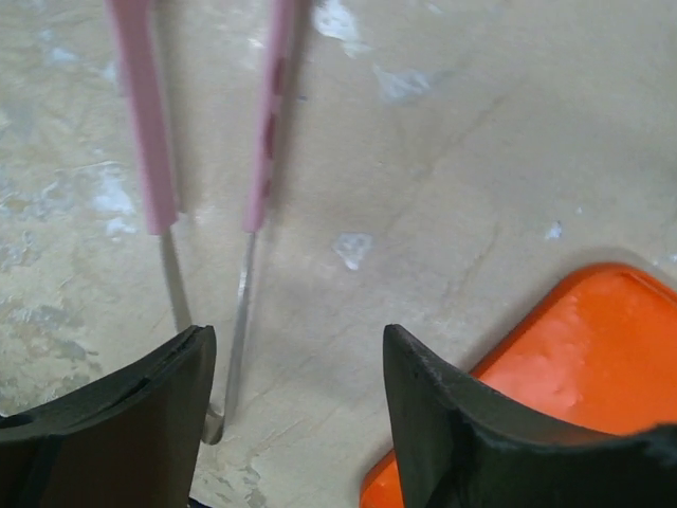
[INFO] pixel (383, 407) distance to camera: 0.23 meters
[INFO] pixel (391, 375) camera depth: 0.13 meters
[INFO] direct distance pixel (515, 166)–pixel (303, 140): 0.09 meters
